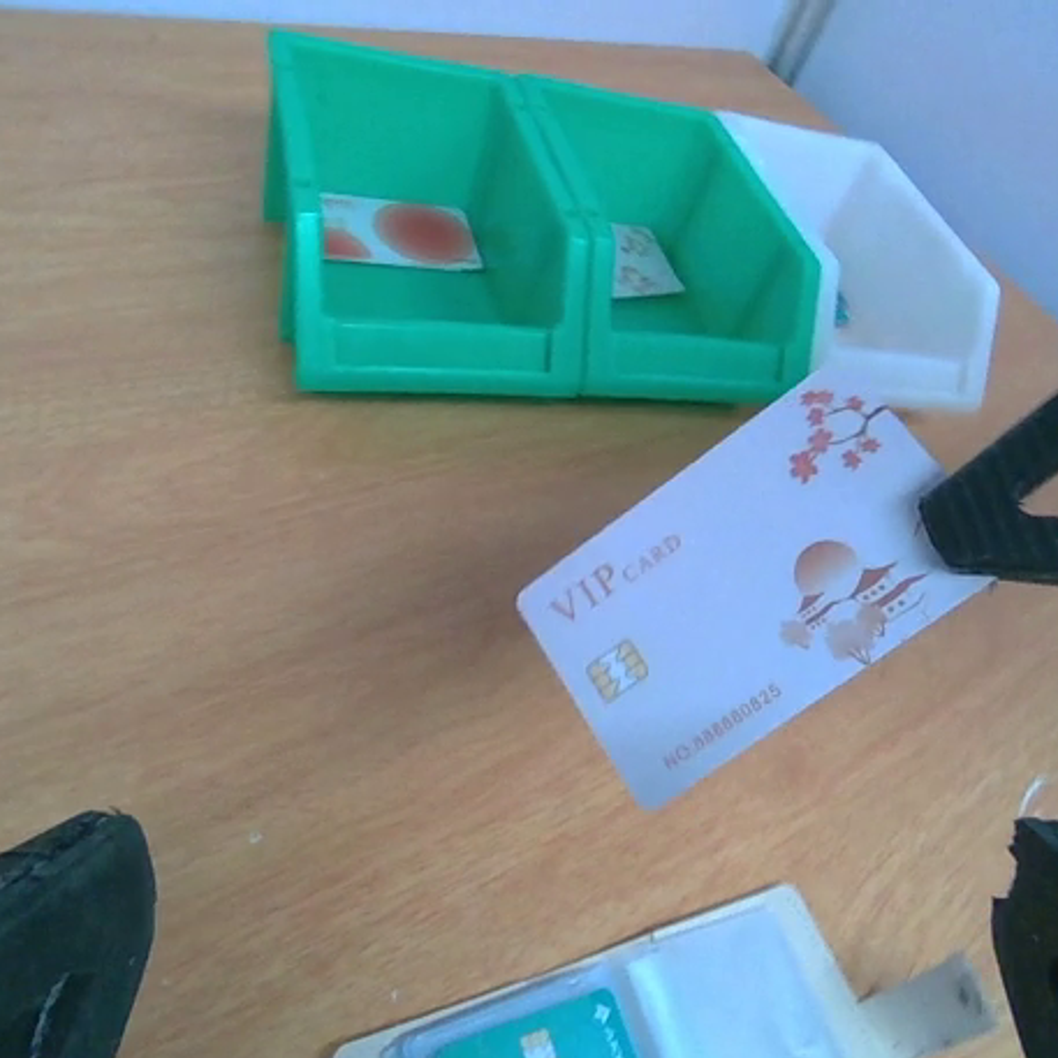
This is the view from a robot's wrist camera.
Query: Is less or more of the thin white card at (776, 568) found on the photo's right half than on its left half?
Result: more
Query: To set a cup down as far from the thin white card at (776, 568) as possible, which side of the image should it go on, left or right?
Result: left
